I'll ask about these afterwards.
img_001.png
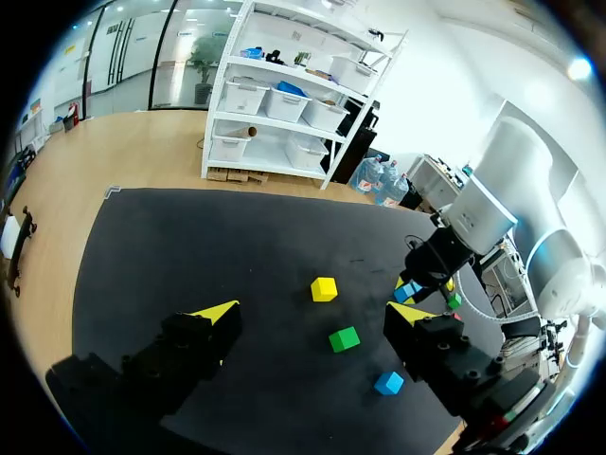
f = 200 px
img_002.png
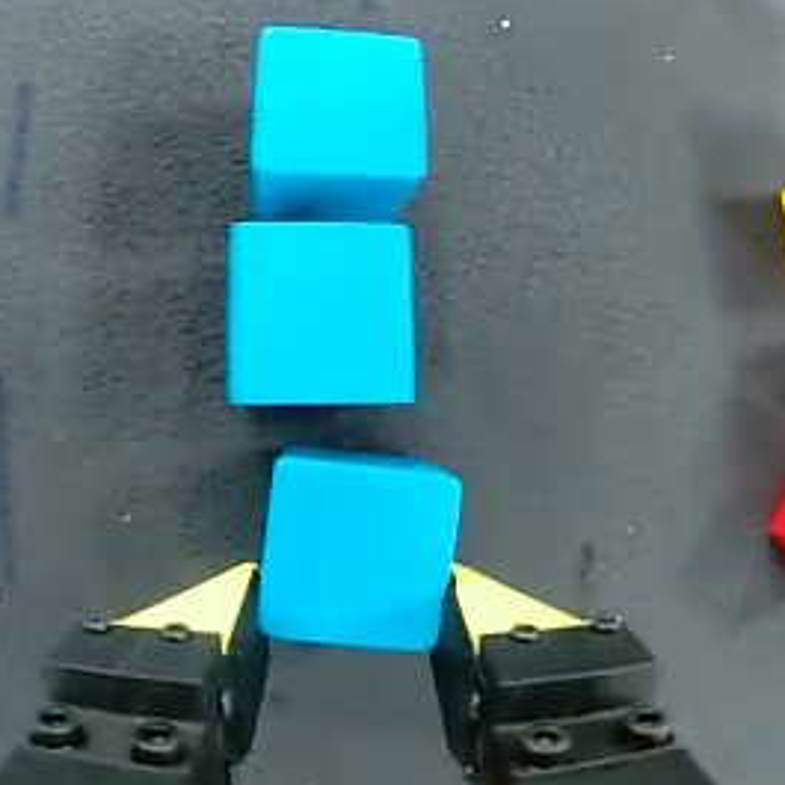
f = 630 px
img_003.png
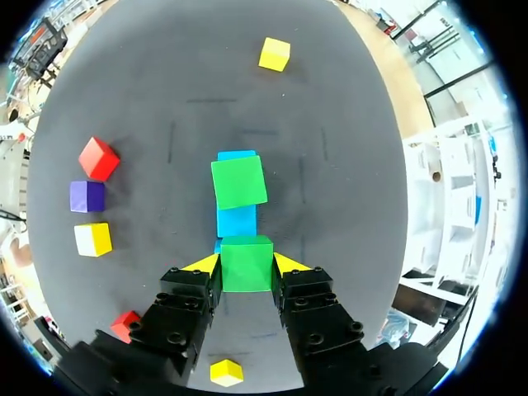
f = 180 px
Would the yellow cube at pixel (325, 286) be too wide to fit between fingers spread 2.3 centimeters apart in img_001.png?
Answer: yes
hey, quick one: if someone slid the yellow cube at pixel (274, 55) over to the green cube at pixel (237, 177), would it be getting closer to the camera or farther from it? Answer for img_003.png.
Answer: closer
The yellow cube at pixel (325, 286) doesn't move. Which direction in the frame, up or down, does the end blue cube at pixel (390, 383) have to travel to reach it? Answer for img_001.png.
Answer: up
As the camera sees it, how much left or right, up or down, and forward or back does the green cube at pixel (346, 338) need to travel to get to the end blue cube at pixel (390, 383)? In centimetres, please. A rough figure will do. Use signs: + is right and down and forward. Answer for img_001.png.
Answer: (+7, +8, -3)
